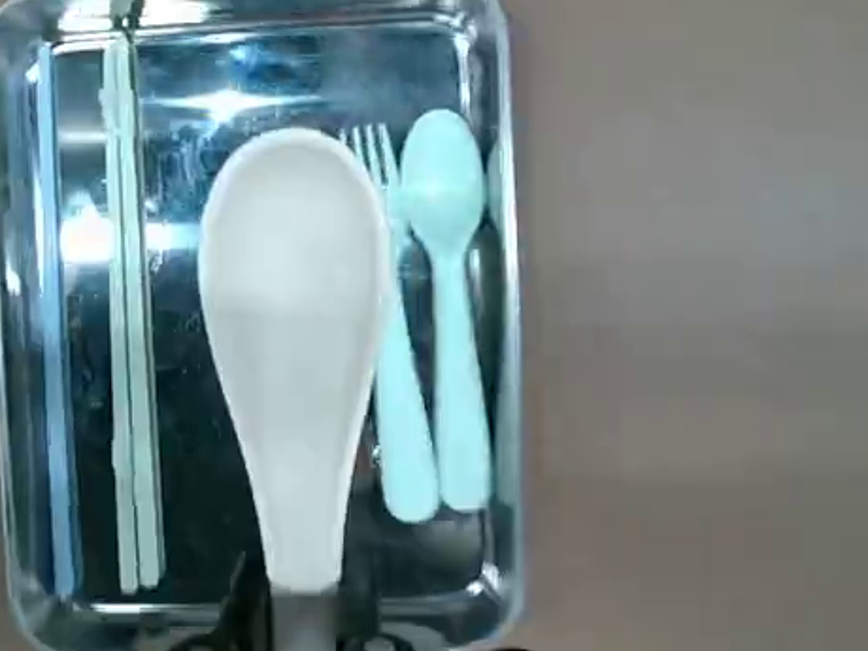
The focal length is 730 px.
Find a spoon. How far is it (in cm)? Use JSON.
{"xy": [440, 155], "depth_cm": 28.1}
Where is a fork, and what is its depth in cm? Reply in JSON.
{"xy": [402, 427], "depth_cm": 28.9}
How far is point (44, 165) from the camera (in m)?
0.29
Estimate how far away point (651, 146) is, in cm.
28.9
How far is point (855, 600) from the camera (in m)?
0.29
